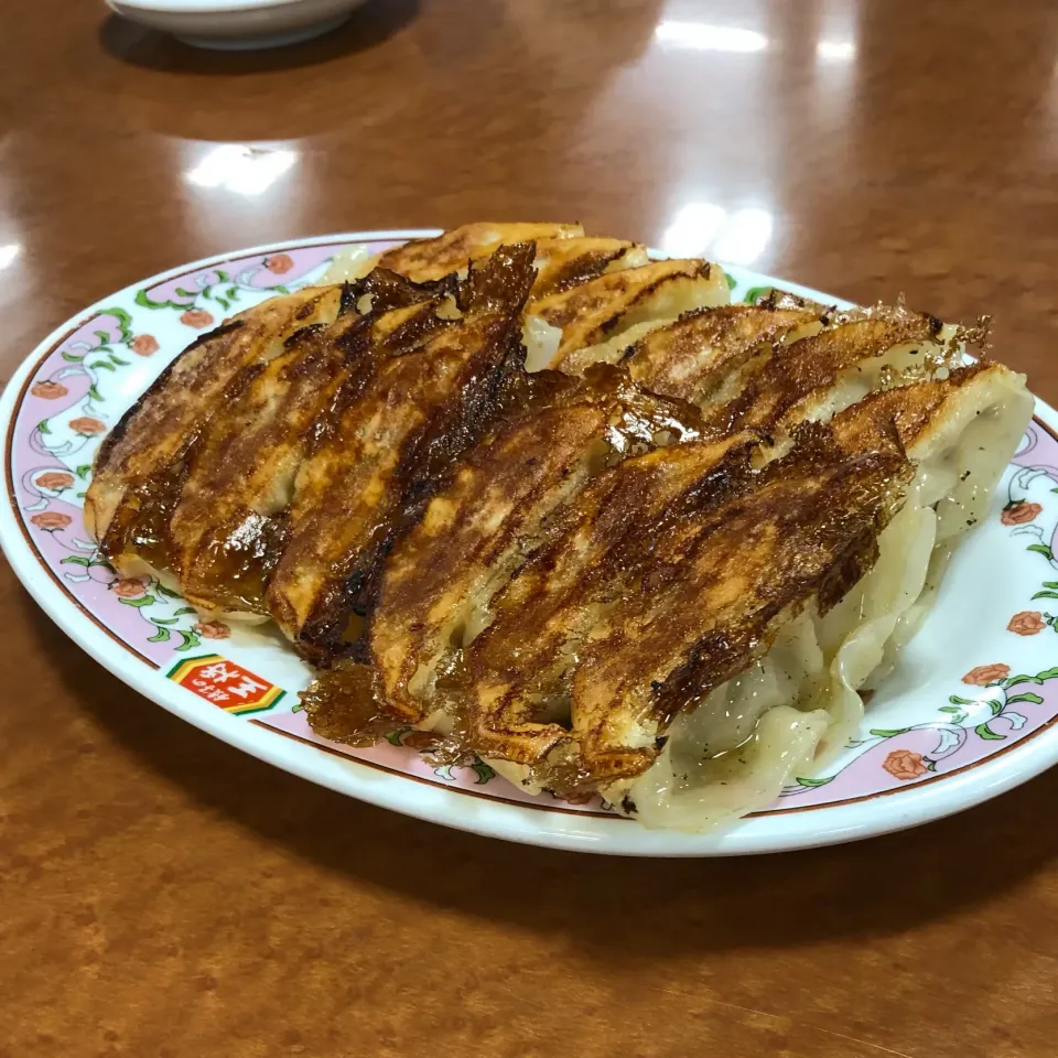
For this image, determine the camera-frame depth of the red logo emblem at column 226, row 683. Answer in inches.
13.9 in

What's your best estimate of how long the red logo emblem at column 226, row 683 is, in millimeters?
24 mm

